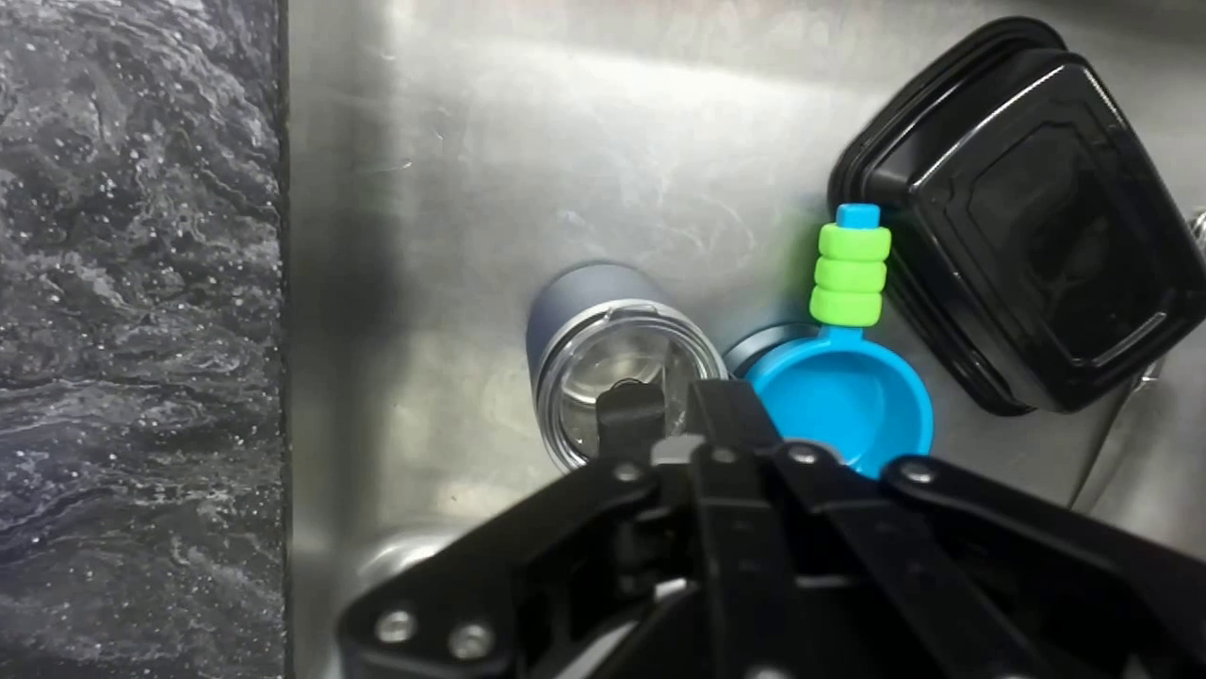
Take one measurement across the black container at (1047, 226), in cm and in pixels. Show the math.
True span ≈ 21.7 cm
Edges: (919, 72), (1121, 385)
Span in the image = sqrt((1121 - 919)^2 + (385 - 72)^2) = 373 px
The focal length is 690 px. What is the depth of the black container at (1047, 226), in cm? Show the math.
Distance = focal length * true span / span in the image = 690 * 21.7 / 373 = 40.1 cm
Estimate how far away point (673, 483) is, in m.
0.128
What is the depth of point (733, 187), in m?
0.390
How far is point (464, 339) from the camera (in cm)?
40.3
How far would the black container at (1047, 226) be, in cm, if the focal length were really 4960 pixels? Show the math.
Distance = focal length * true span / span in the image = 4960 * 21.7 / 373 = 288.6 cm
